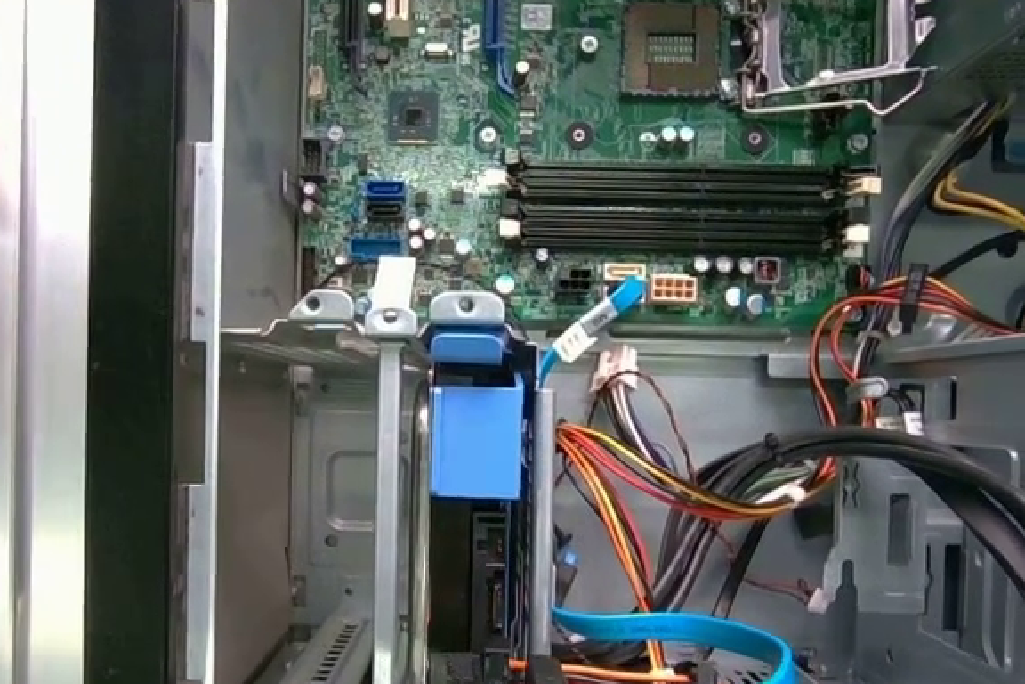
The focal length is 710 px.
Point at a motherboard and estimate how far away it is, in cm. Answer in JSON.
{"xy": [541, 138], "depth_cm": 30.2}
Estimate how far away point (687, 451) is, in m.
0.313
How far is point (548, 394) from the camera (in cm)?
17.5
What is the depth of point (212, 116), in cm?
15.6
